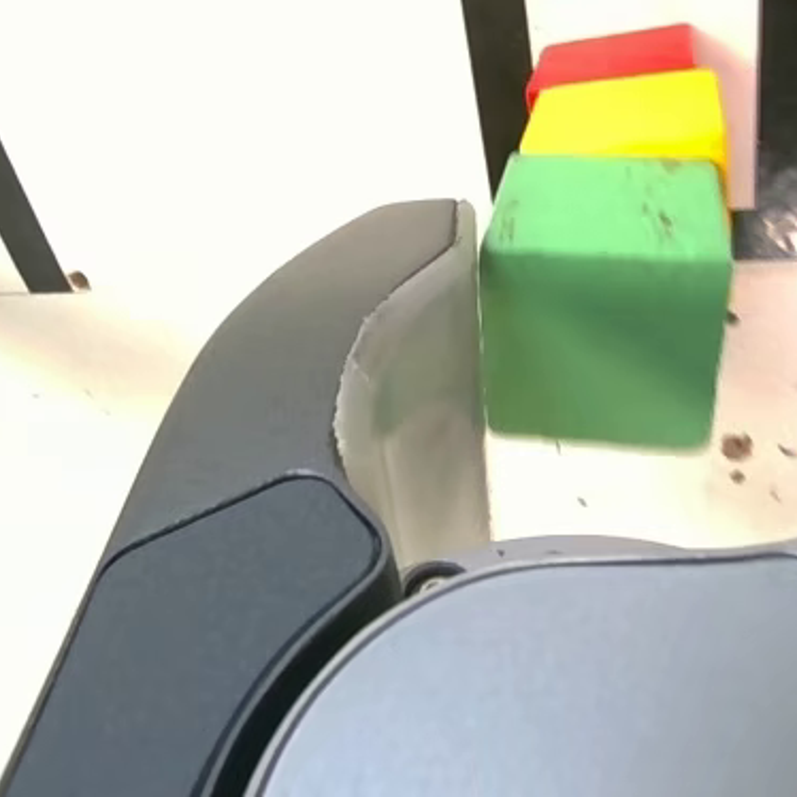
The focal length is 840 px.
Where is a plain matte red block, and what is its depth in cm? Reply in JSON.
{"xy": [663, 50], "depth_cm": 21.5}
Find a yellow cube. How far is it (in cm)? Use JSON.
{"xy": [680, 103], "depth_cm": 17.2}
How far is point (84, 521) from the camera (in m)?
0.397
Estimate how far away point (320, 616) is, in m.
0.062
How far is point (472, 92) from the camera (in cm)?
24.6
